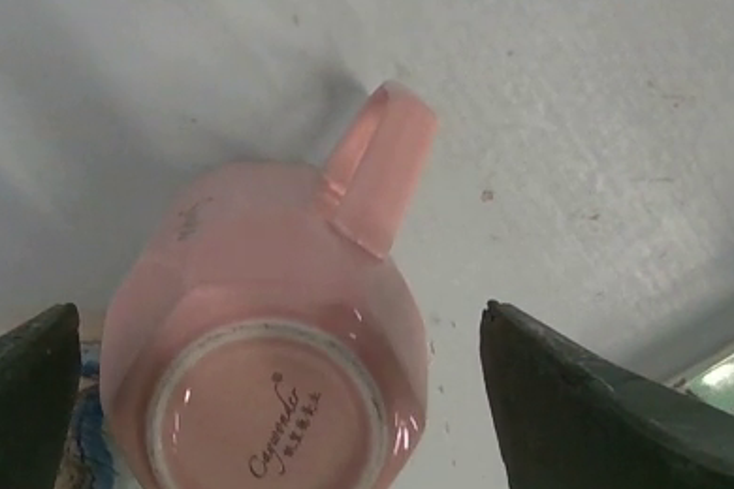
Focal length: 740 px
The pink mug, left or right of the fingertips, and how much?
Left 0.3 centimetres.
